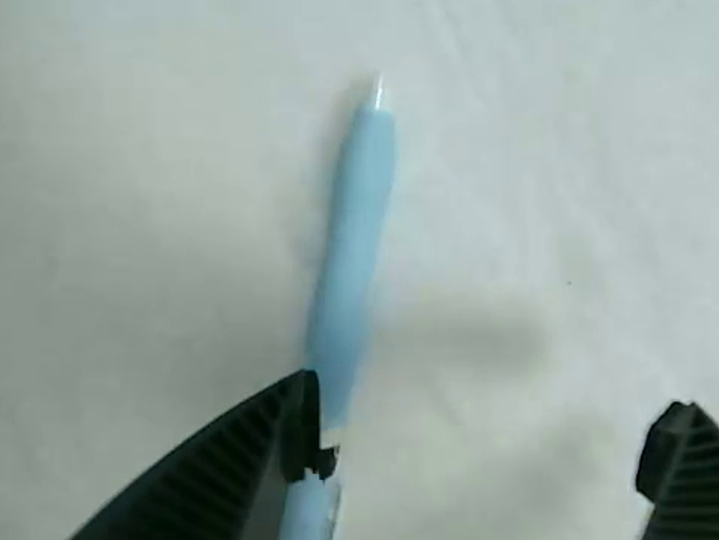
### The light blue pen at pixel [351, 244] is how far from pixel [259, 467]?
The distance of pixel [259, 467] from the light blue pen at pixel [351, 244] is about 61 mm.

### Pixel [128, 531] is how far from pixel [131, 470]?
The distance of pixel [131, 470] from pixel [128, 531] is about 95 mm.

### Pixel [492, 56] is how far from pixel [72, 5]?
The distance of pixel [72, 5] from pixel [492, 56] is about 92 mm.

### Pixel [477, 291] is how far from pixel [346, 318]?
The distance of pixel [346, 318] from pixel [477, 291] is about 31 mm.

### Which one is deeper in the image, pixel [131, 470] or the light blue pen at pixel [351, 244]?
In this photo, of the light blue pen at pixel [351, 244] and pixel [131, 470], the more distant one is pixel [131, 470].

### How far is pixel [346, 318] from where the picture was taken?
From the lens, pixel [346, 318] is about 159 mm away.

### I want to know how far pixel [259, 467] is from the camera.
In this image, the depth of pixel [259, 467] is roughly 108 mm.

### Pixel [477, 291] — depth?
In camera coordinates, pixel [477, 291] has a depth of 159 mm.

